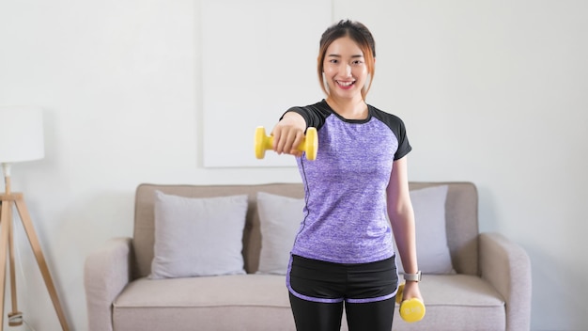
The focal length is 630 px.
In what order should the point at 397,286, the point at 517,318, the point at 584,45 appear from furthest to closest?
the point at 584,45
the point at 517,318
the point at 397,286

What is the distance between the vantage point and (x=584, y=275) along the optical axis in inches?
138

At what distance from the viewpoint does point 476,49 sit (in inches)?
136

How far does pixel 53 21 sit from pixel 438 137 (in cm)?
220

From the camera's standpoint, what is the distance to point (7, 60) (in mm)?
3439

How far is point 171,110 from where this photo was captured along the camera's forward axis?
3.50 m

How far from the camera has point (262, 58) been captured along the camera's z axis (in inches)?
136

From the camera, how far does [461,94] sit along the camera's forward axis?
3.48 meters

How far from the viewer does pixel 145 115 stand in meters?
3.49

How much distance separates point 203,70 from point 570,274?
2.32 m

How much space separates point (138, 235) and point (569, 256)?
2.36 m

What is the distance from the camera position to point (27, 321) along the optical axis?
3.53m

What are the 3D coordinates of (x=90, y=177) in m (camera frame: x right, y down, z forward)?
(-1.13, 0.07, 3.51)

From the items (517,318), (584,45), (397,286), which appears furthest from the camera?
(584,45)

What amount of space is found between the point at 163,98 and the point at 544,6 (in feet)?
7.00

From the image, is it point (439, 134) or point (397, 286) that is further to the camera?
point (439, 134)

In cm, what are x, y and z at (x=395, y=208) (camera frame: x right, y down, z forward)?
(26, 11, 160)

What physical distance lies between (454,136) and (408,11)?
732mm

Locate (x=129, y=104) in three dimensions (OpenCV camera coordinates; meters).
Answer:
(-0.91, -0.33, 3.48)

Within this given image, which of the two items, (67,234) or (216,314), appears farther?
(67,234)

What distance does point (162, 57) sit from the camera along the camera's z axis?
347 centimetres

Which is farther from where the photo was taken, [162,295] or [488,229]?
[488,229]

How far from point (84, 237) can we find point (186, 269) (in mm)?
767
